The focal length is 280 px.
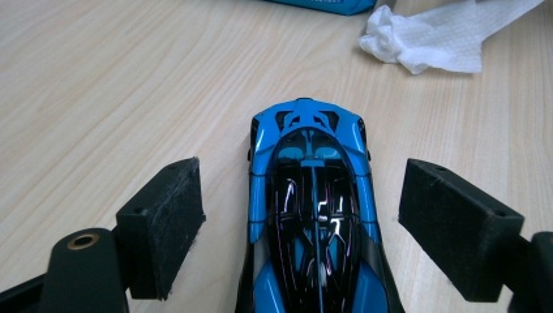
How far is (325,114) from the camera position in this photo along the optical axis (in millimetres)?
173

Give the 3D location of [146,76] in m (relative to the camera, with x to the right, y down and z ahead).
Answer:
(-0.105, -0.065, 0.227)

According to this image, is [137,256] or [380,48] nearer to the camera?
[137,256]

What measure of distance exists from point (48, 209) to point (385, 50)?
25.5cm

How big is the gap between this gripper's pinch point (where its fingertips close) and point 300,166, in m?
0.030

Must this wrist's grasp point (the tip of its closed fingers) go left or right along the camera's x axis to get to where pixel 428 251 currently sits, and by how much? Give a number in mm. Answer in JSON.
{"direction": "right", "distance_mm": 37}

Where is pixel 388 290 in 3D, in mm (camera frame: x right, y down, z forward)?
(45, 55, 115)

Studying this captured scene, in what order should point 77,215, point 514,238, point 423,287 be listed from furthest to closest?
1. point 77,215
2. point 423,287
3. point 514,238

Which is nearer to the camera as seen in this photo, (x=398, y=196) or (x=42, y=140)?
(x=398, y=196)

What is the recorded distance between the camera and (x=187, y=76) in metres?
0.226

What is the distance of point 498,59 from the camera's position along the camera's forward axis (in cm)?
22.5

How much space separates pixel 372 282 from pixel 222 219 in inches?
3.35

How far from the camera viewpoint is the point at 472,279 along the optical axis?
7.0 cm

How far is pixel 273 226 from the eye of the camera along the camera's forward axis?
0.420 ft

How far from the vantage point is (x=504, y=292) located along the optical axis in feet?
0.400

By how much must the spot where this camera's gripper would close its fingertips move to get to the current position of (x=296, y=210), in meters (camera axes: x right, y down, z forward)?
(0.000, 0.017, 0.016)

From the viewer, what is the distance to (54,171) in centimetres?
18.2

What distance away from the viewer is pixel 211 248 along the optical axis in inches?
6.02

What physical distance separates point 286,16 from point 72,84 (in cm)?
19.2

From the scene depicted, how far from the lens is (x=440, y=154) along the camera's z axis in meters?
0.180

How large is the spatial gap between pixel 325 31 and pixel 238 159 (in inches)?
5.85

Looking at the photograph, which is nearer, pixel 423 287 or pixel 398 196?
pixel 423 287

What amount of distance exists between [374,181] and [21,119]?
25.4 cm

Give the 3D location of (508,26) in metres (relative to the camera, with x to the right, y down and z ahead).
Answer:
(0.203, -0.114, 0.247)

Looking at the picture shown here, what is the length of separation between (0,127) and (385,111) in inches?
10.91

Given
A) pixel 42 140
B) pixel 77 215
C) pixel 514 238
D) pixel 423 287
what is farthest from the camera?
pixel 42 140

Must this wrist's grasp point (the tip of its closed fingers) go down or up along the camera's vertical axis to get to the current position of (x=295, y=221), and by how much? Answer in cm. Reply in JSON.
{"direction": "down", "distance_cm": 2.1}
